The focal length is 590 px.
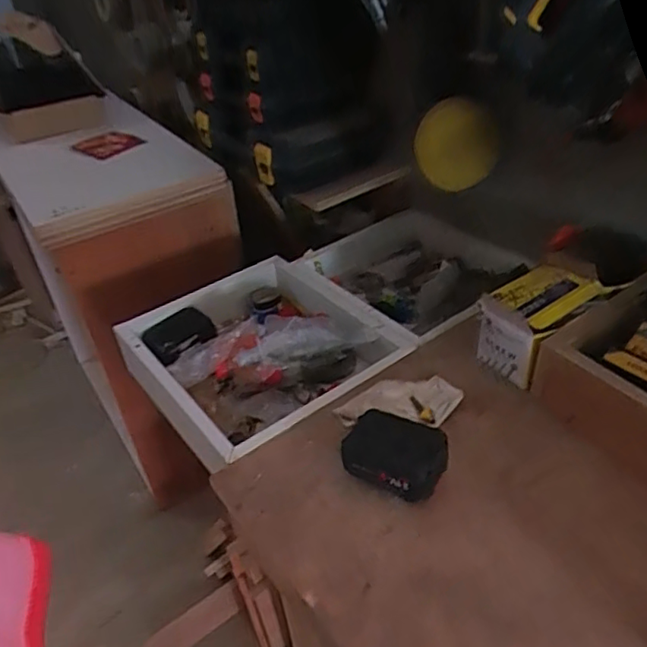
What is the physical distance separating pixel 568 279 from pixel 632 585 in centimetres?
40.3

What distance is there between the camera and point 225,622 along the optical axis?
1355mm

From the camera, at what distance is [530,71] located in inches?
28.25

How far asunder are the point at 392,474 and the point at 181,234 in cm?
75.3

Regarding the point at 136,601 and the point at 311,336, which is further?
the point at 136,601

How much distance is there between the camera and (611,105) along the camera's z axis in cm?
71.6

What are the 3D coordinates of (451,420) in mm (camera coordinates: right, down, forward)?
(169, 128, 778)

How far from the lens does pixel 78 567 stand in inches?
60.15

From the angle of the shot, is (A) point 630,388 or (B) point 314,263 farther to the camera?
(B) point 314,263

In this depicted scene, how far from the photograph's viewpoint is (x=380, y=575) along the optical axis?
61.9cm

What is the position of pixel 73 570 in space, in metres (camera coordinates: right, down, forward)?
(-0.649, 0.641, 1.525)

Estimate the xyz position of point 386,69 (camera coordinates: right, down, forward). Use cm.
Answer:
(11.6, -47.0, 108.9)

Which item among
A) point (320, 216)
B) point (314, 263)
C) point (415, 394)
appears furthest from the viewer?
point (320, 216)

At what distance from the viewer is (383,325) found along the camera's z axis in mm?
1001

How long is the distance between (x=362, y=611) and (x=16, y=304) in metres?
2.025

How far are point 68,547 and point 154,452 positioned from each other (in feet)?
1.065

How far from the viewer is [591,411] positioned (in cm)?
72.6

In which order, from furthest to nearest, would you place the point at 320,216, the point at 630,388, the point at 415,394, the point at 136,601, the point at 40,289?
the point at 40,289, the point at 136,601, the point at 320,216, the point at 415,394, the point at 630,388

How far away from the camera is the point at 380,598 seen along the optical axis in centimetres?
60.1

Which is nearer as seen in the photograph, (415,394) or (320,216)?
(415,394)

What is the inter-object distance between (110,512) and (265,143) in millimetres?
1113

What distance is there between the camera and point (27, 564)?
32.1 centimetres

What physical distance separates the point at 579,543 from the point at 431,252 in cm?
75.6
